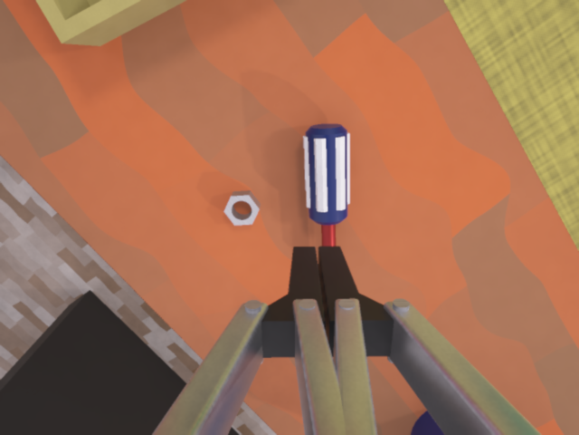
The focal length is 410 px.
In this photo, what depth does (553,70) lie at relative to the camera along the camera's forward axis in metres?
0.229

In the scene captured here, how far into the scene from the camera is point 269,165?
0.825 feet

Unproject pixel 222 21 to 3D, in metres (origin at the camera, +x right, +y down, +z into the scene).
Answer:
(-0.037, -0.107, 0.222)

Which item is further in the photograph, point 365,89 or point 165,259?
point 165,259

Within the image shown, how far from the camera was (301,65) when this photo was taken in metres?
0.230

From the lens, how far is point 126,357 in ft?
4.103

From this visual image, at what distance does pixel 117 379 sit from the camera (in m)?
1.175

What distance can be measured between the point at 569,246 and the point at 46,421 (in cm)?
110.0

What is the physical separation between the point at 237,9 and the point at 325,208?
0.391 ft

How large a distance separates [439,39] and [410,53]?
0.017 meters

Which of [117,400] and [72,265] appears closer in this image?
[117,400]

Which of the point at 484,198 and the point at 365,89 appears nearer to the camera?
the point at 365,89

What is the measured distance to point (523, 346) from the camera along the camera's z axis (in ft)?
0.980

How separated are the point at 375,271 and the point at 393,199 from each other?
0.171ft

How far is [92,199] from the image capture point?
261 mm

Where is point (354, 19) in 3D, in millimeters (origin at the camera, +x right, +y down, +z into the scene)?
(35, -108, 221)

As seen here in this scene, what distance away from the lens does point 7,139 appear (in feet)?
0.811
